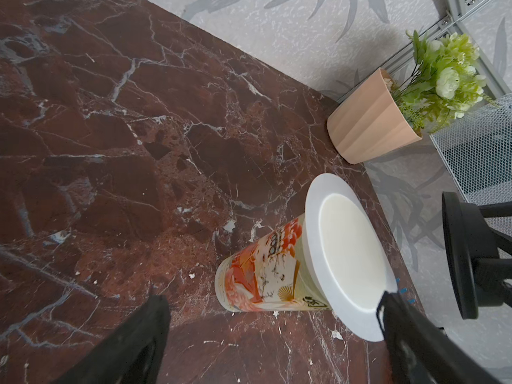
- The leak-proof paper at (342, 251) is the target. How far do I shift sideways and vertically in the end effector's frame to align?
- right 5.1 centimeters and down 3.9 centimeters
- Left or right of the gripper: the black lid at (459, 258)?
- right
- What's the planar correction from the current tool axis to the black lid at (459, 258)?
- right 13.2 centimeters and down 3.8 centimeters
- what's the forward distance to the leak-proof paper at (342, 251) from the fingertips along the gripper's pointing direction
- about 6.9 centimeters
